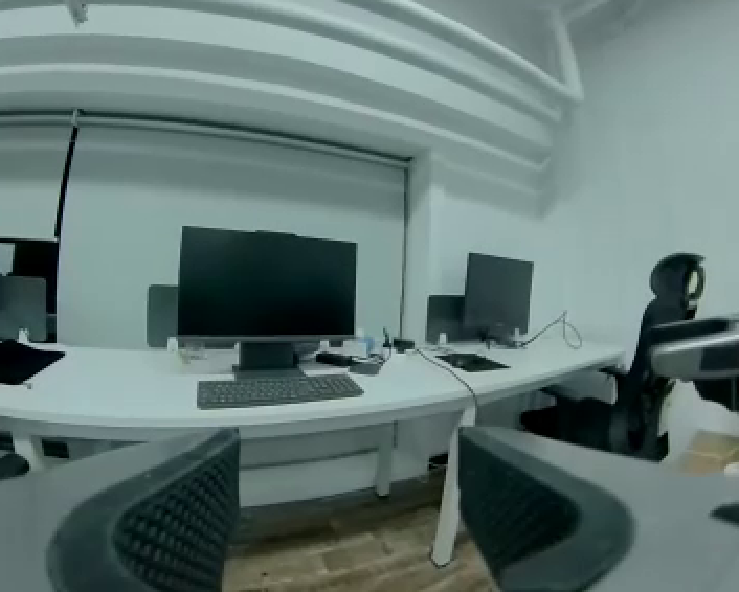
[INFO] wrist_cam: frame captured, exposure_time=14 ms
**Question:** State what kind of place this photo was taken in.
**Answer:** It was taken indoors in what looks like an office with white walls and a wood-look floor.

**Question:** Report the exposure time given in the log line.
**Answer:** The exposure time is 14 ms.

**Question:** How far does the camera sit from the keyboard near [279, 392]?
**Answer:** About 0.78 m.

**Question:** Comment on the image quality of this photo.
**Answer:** The image is somewhat soft, with a cool greenish tint and wide-angle distortion.

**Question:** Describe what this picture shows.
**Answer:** Two dark gripper fingers reach in from the bottom of the view towards a long white desk with black monitors, a keyboard and cables, with a black office chair to the right.

